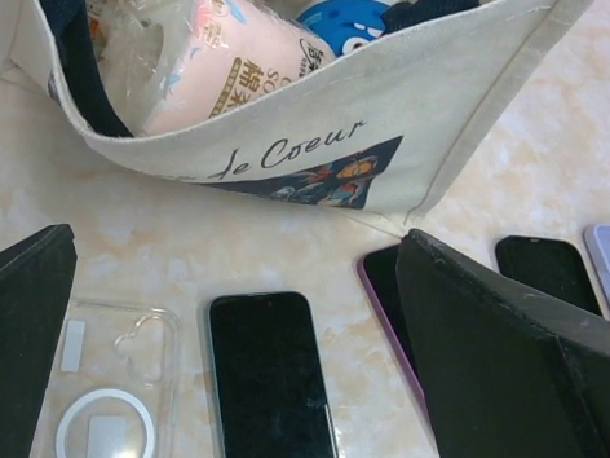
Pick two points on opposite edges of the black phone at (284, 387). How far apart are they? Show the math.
True span ≈ 6.9 cm
Opposite edges: (216, 396), (323, 383)
Span in the image = √((323 - 216)² + (396 - 383)²) = 108 px
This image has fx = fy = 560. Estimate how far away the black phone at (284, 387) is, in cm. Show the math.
Distance = focal length · true span / span in the image = 560 · 6.9 / 108 = 35.8 cm
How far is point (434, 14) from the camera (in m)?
0.202
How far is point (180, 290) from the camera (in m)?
0.369
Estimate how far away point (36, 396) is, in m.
0.124
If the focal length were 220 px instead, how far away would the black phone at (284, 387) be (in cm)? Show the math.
Distance = focal length · true span / span in the image = 220 · 6.9 / 108 = 14.1 cm
